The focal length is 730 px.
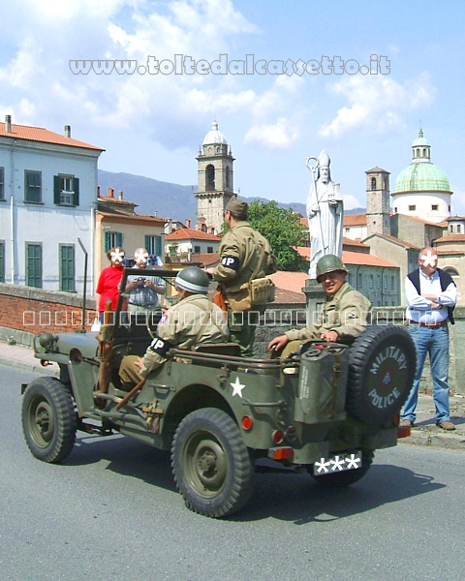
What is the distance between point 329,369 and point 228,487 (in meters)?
1.11

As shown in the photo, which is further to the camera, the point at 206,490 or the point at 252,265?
the point at 252,265

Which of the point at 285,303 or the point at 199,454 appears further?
the point at 285,303

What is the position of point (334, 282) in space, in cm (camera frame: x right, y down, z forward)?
(86, -7, 615)

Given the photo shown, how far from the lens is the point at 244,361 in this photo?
517 centimetres

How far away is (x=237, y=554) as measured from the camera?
4.65 m

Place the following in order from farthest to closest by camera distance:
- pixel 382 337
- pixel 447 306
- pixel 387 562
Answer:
pixel 447 306, pixel 382 337, pixel 387 562

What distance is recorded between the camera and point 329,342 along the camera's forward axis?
5.37 meters

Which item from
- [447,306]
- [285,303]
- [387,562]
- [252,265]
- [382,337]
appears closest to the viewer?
[387,562]

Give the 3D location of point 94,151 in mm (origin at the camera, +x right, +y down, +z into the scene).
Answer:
(-8469, -8528, 45062)

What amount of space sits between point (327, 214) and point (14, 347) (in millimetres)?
7820

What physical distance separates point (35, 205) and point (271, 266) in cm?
3695

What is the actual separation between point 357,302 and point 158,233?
44.0 m

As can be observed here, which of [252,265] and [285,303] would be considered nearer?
[252,265]

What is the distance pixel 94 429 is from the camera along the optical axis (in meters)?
6.84

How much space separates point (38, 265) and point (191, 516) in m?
38.3

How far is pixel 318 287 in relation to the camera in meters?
13.5

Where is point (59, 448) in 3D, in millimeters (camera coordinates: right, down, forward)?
(-1599, 1465, 6793)

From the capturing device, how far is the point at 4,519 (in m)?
5.34

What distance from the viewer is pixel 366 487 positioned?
6.32m

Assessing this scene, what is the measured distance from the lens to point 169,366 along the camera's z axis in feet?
18.7

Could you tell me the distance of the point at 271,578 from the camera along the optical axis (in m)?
4.27

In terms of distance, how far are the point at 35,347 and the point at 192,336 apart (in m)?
2.62
